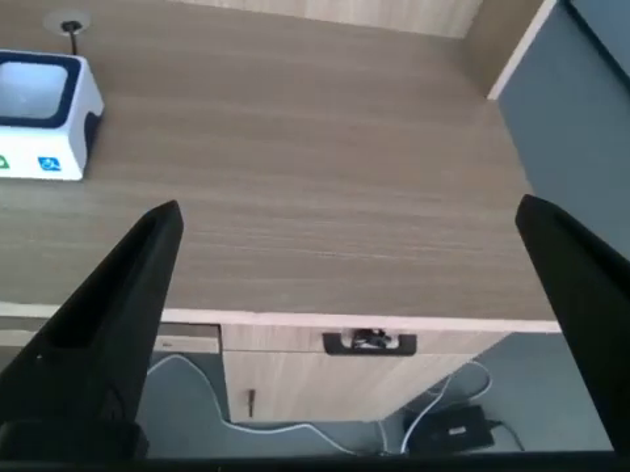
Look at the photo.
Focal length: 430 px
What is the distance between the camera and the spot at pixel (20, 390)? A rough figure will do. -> 0.07 m
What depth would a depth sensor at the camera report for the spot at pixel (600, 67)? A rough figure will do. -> 2.17 m
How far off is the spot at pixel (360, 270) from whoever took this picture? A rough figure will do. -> 0.42 m
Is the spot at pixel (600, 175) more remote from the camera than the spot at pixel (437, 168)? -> Yes
